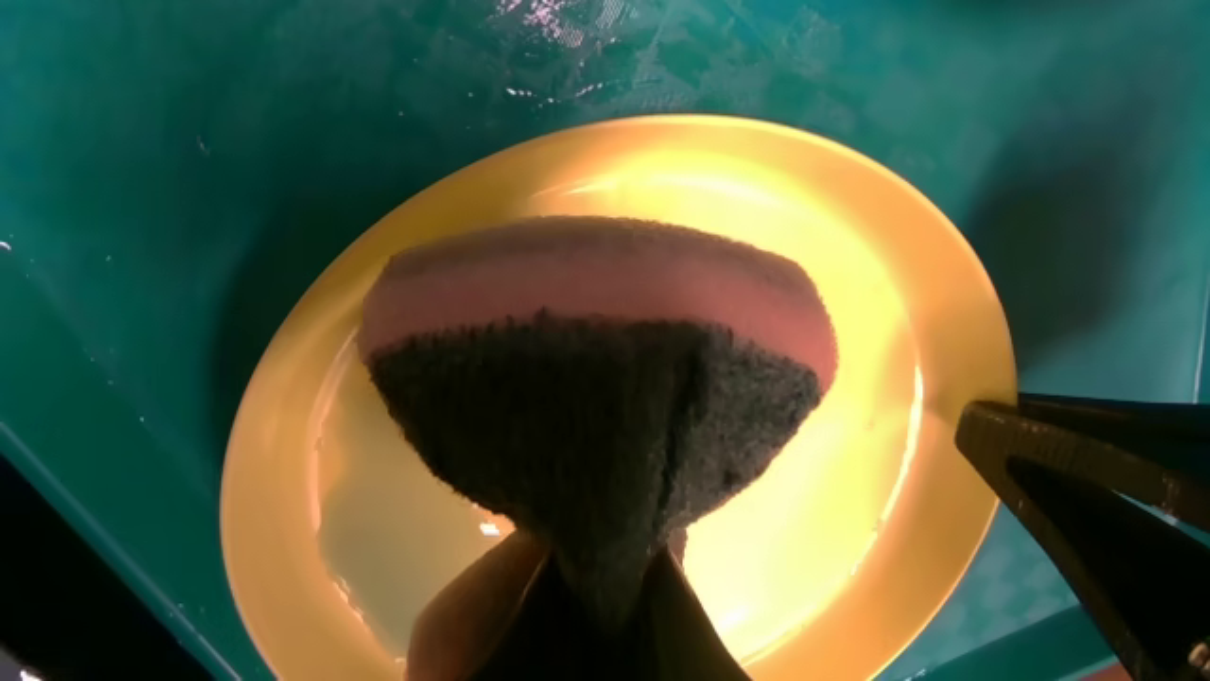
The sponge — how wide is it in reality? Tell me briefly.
I'd estimate 0.047 m.

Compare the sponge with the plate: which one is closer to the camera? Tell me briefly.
The sponge is closest.

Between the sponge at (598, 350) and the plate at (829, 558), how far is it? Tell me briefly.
Somewhere around 0.148 m.

